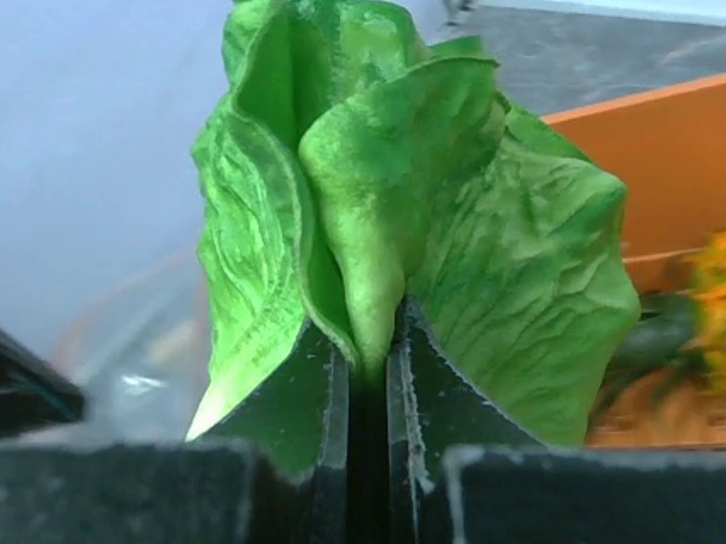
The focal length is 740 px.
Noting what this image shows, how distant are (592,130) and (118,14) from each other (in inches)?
19.73

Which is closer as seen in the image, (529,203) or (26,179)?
(529,203)

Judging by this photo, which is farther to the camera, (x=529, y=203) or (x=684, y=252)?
(x=684, y=252)

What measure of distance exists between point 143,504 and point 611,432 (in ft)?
1.325

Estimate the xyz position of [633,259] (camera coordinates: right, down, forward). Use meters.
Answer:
(0.155, -0.008, 0.417)

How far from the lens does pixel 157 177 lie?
761 millimetres

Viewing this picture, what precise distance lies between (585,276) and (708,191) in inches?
10.72

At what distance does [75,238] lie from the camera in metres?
0.735

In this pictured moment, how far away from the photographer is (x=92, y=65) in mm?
685

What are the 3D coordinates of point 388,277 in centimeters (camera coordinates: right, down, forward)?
(0.4, 0.1, 10.5)

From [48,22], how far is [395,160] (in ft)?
2.128

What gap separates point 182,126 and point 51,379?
46.4 cm

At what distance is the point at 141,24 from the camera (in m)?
0.697

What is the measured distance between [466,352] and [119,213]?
68.2 cm

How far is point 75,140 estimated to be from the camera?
70.0cm

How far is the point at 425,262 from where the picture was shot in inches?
4.77

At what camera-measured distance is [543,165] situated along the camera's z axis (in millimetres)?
140

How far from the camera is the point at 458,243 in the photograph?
0.412ft

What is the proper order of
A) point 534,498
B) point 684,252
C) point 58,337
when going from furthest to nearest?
point 58,337, point 684,252, point 534,498

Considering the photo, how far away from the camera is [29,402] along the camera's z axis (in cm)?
33.3

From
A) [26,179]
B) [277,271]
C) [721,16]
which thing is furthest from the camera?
[26,179]

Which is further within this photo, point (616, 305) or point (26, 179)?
point (26, 179)

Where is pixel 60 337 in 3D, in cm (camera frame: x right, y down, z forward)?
(-31.0, 6.6, 76.4)
